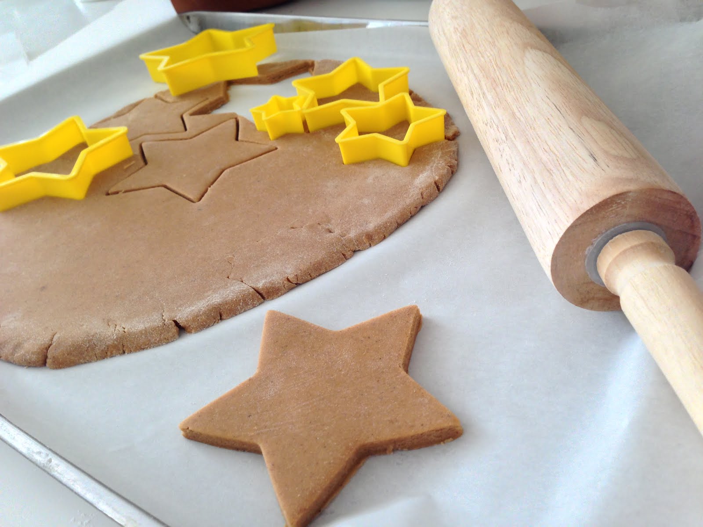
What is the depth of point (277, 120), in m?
0.41
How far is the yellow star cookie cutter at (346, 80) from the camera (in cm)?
42.1
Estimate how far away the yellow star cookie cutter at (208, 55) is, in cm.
48.8
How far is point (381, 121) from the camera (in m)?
0.37
